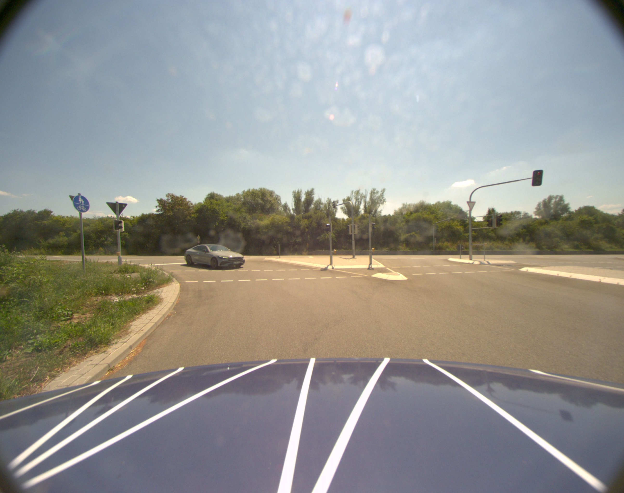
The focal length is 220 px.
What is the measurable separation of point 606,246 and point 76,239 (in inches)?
4067

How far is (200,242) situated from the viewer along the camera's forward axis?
36203 millimetres

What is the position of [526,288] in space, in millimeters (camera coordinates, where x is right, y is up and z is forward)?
(7124, -1329, 7313)

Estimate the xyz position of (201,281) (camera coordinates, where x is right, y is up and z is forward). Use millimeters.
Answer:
(-5024, -1446, 9879)

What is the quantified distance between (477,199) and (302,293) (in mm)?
16153

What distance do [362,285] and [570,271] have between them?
959 centimetres

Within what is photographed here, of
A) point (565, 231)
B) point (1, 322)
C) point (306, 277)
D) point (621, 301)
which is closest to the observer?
point (1, 322)

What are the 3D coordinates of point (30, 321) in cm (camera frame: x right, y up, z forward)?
(-503, -129, 390)

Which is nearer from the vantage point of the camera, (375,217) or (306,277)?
(306,277)

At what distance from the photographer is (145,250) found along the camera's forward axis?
122 feet

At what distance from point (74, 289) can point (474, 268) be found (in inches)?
694

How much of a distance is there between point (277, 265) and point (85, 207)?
10301 millimetres

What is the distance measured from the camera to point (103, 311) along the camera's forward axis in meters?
5.06

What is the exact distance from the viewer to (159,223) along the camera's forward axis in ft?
116

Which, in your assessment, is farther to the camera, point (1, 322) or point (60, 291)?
point (60, 291)

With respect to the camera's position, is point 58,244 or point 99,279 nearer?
point 99,279

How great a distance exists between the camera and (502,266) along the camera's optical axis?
43.2 feet

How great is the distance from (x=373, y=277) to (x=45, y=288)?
32.3ft

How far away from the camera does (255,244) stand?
39.3 metres

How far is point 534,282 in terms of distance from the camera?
27.4 ft

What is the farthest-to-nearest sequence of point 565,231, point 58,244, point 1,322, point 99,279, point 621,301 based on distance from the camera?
point 565,231 > point 58,244 > point 99,279 > point 621,301 > point 1,322

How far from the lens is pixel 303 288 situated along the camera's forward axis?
807 centimetres

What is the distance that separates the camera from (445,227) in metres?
44.7
